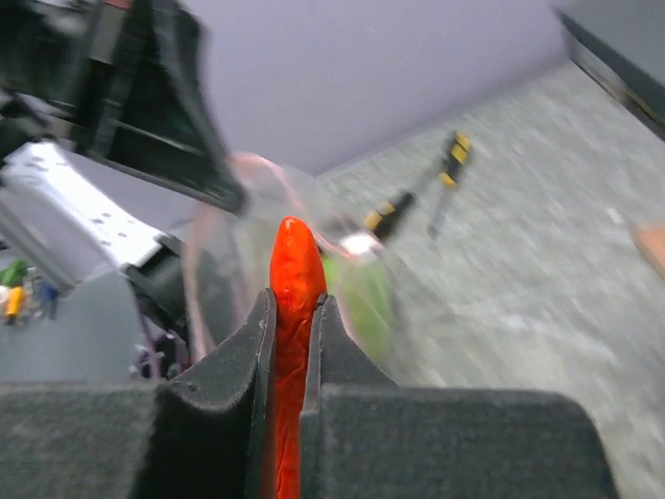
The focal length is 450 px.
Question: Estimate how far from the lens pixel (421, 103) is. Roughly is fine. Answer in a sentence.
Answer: Pixel (421, 103) appears at a camera distance of 80cm.

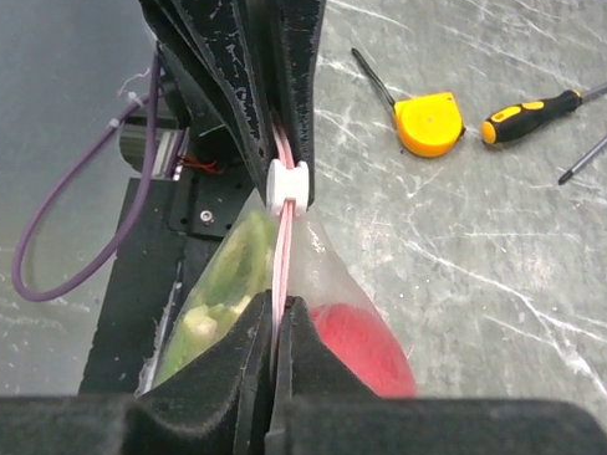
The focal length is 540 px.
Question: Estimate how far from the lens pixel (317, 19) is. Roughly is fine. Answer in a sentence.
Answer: Pixel (317, 19) appears at a camera distance of 13cm.

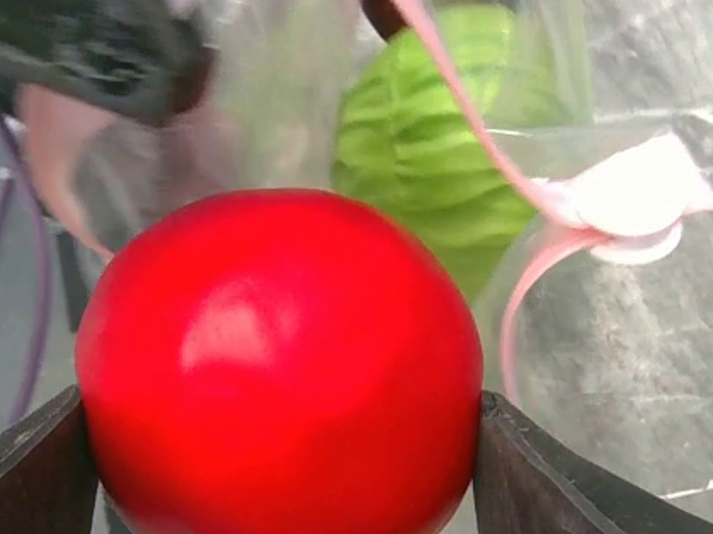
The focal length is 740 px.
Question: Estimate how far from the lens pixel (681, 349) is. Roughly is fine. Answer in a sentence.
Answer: Pixel (681, 349) appears at a camera distance of 33cm.

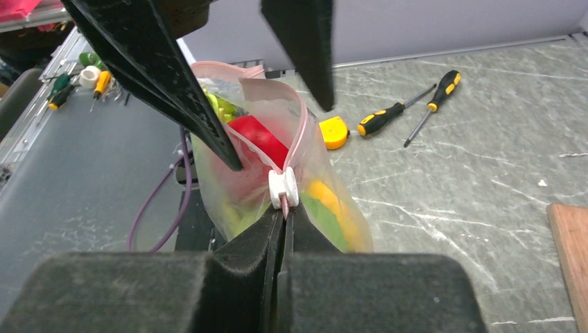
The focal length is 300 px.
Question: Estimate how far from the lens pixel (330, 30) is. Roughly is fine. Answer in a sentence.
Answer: Pixel (330, 30) appears at a camera distance of 16cm.

